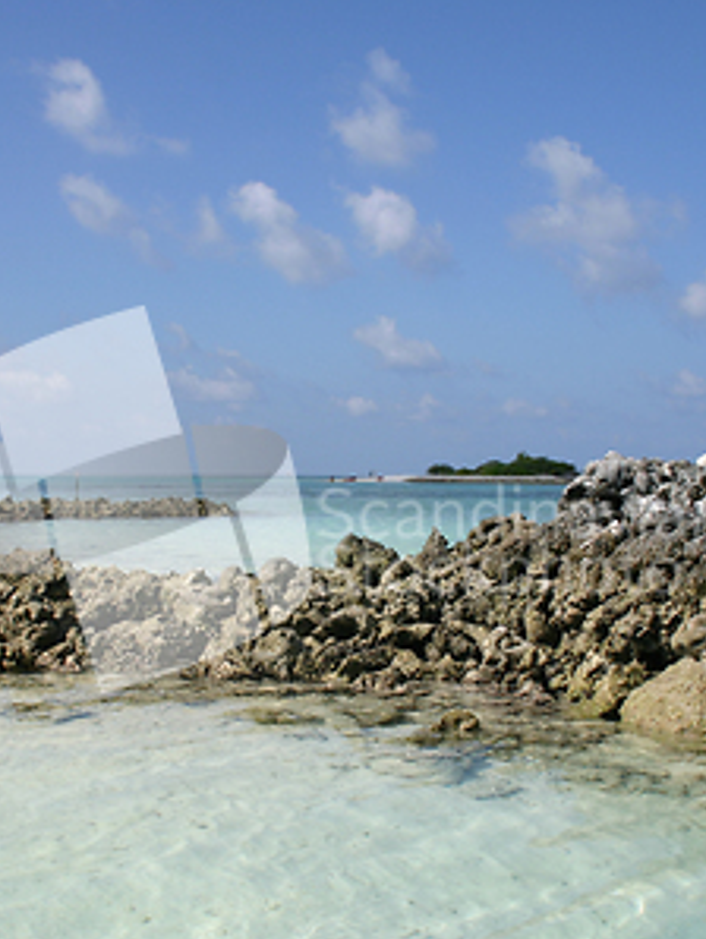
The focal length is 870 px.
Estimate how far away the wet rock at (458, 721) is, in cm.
562.9
